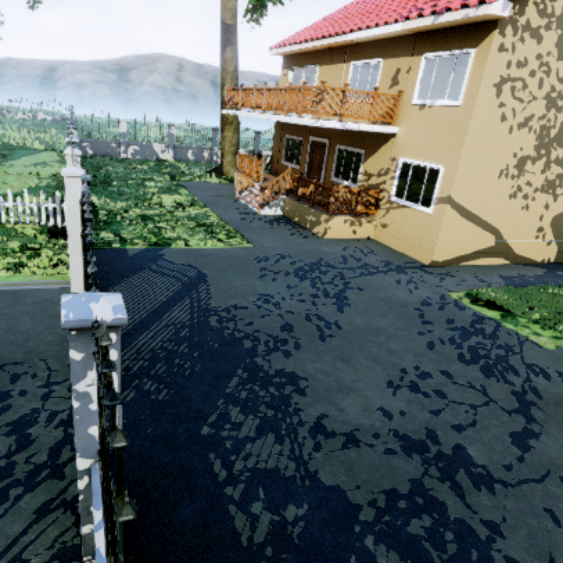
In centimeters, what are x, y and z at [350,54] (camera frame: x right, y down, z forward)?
(251, -861, 1766)

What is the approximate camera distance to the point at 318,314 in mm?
9680

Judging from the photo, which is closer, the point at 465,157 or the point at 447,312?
the point at 447,312

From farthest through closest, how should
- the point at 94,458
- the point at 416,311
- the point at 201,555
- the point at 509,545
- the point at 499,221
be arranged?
the point at 499,221
the point at 416,311
the point at 509,545
the point at 201,555
the point at 94,458

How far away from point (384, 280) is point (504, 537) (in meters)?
7.95

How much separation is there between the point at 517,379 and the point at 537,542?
375 centimetres

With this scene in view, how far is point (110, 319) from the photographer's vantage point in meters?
2.94

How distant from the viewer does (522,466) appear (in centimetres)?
602

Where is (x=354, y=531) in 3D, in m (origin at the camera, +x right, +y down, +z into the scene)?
(0.73, 2.59, 4.61)

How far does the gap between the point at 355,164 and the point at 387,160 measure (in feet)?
6.25

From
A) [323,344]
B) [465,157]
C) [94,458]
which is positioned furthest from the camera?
[465,157]

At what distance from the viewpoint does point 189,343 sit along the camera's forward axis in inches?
304

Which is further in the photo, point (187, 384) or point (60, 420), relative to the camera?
point (187, 384)

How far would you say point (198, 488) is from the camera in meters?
4.77

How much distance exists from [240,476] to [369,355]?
154 inches

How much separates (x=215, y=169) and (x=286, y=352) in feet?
68.3

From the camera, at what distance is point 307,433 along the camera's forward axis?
595 centimetres

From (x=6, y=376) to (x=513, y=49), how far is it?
13949 millimetres

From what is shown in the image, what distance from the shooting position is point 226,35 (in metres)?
23.8

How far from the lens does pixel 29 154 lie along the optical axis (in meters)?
25.7

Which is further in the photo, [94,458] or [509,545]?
[509,545]

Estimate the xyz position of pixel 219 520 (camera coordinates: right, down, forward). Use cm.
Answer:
(-65, 247, 443)

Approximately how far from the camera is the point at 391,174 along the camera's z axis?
1568 cm
